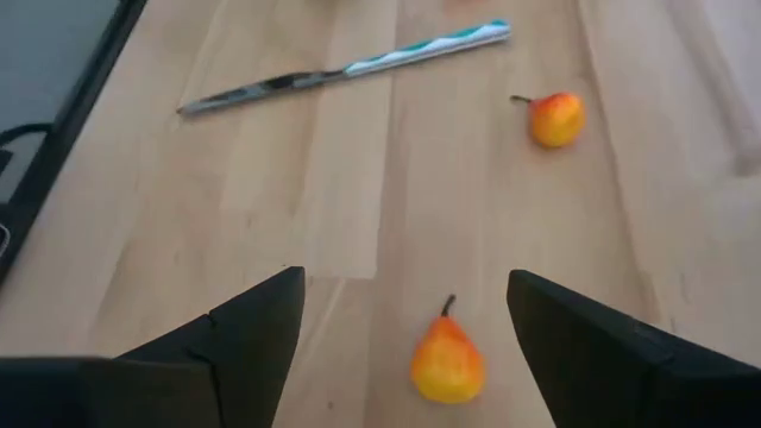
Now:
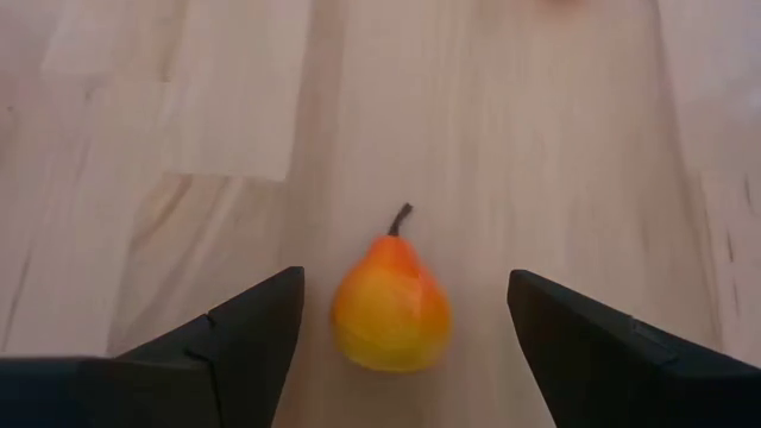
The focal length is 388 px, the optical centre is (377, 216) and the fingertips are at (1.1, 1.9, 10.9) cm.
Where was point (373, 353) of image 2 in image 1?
[438, 391]
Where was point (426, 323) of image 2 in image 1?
[470, 372]
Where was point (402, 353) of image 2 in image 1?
[454, 390]
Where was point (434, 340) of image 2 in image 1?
[474, 383]
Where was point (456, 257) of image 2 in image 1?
[486, 331]
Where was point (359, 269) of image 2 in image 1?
[425, 340]
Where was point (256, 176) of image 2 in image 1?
[354, 276]
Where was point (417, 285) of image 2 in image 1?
[463, 346]
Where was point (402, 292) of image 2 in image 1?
[453, 351]
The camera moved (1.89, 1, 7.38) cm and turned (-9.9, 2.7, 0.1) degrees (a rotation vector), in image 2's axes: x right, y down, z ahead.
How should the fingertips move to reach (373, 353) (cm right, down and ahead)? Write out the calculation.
Match in image 1: (438, 391)
Lens distortion: small
Without the rotation = (438, 391) rotated by (9.9, -2.7, -0.1) degrees = (417, 315)
Disparity in x = 417 − 373 = 44 px
Pixels from centre = 417 − 377 = 40 px
Depth = (focal length × move right − pixels from centre × move ahead) ÷ disparity = (388 × 1.89 − 40 × 7.38) ÷ 44 = (733.32 − 295.2) ÷ 44 = 438.12 ÷ 44 = 10.0 cm
Right of the camera = (x − centre x) × depth ÷ focal length = (373 − 377) × 10.0 ÷ 388 = -0.1 cm
Down from the camera = (y − centre y) × depth ÷ focal length = (353 − 216) × 10.0 ÷ 388 = 3.5 cm
From the fingertips = (right, down, depth) − fingertips = (-0.1, 3.5, 10.0) − (1.1, 1.9, 10.9) = (-1.2, 1.6, -0.9) cm
Between the fingers? maybe
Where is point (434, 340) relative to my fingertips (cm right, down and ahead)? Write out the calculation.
Match in image 1: (474, 383)
Lens distortion: small
Without the rotation = (474, 383) rotated by (9.9, -2.7, -0.1) degrees = (450, 307)
Disparity in y = 307 − 340 = -33 px
Pixels from centre = 307 − 216 = 91 px
Depth = (focal length × move down − pixels from centre × move ahead) ÷ disparity = (388 × 1 − 91 × 7.38) ÷ (-33) = (388 − 671.58) ÷ (-33) = -283.58 ÷ (-33) = 8.6 cm
Right of the camera = (x − centre x) × depth ÷ focal length = (434 − 377) × 8.6 ÷ 388 = 1.3 cm
Down from the camera = (y − centre y) × depth ÷ focal length = (340 − 216) × 8.6 ÷ 388 = 2.7 cm
From the fingertips = (right, down, depth) − fingertips = (1.3, 2.7, 8.6) − (1.1, 1.9, 10.9) = (0.2, 0.8, -2.3) cm
Between the fingers? yes
